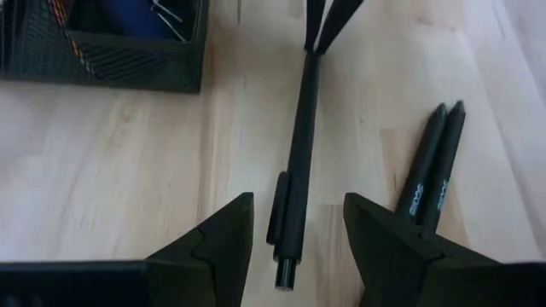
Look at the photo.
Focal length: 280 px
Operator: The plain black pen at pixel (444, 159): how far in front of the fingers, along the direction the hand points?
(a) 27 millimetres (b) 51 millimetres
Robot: (b)
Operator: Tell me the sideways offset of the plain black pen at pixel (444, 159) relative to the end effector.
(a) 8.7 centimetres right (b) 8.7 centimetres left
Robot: (a)
